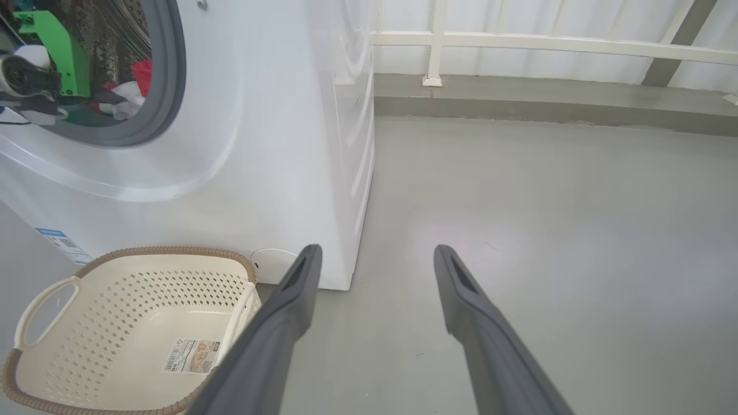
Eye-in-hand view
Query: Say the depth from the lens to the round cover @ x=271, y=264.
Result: 44.9 cm
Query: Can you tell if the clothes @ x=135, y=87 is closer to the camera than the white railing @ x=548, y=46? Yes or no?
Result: Yes
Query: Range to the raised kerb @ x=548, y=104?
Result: 91.1 cm
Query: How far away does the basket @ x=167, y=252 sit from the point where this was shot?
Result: 42.2 cm
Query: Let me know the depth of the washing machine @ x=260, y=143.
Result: 29.3 cm
